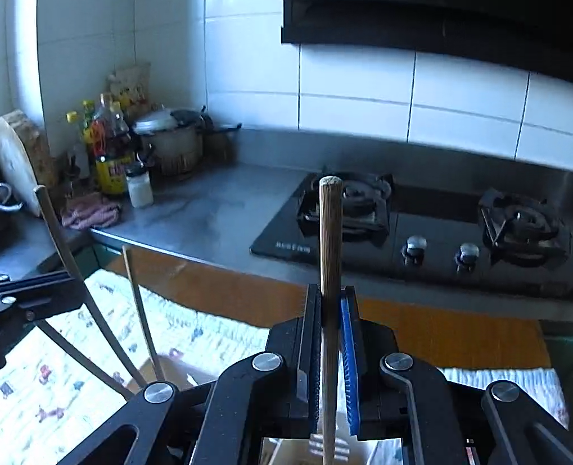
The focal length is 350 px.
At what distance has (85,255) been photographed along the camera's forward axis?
2.549 ft

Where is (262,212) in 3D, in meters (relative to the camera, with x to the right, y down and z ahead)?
(-0.058, -0.048, 0.824)

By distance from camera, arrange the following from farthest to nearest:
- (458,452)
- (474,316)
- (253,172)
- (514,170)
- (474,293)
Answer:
1. (253,172)
2. (514,170)
3. (474,293)
4. (474,316)
5. (458,452)

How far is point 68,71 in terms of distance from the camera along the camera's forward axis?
2.739 ft

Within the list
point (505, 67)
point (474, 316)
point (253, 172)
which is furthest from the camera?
point (253, 172)

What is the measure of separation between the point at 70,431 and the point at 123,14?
1.234m

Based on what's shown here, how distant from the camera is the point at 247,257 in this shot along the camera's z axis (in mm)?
667

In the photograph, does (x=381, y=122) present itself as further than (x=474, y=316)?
Yes

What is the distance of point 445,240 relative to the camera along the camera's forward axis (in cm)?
69.0

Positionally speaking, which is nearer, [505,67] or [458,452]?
[458,452]

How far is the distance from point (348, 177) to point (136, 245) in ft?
1.748

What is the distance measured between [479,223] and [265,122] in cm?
69.7

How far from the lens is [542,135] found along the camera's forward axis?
29.44 inches

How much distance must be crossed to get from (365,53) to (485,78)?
1.107 feet

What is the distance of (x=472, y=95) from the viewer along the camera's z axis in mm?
782

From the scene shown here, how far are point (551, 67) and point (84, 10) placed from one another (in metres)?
1.374

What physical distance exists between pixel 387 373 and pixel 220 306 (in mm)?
482

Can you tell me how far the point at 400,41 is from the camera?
2.414 feet

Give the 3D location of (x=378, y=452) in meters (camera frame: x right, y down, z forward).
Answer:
(0.091, 0.241, 0.310)

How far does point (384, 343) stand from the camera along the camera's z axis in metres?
0.090

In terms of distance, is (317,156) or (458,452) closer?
(458,452)

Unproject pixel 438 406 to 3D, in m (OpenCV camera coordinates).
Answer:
(0.031, 0.037, 0.061)

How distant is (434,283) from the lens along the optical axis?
22.90 inches
